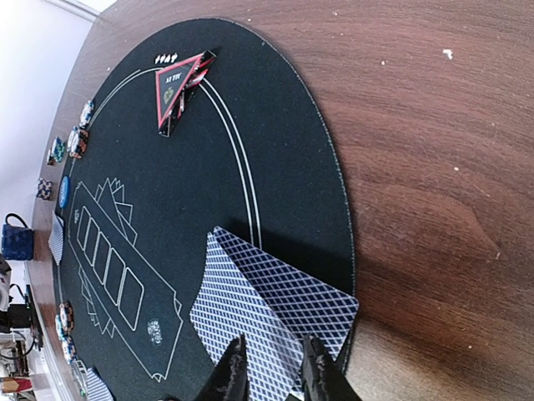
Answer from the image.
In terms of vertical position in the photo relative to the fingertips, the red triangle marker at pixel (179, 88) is further up.
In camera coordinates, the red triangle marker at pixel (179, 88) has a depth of 18.4 cm.
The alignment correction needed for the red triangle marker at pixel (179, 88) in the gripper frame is 6.7 cm to the left and 8.5 cm up.
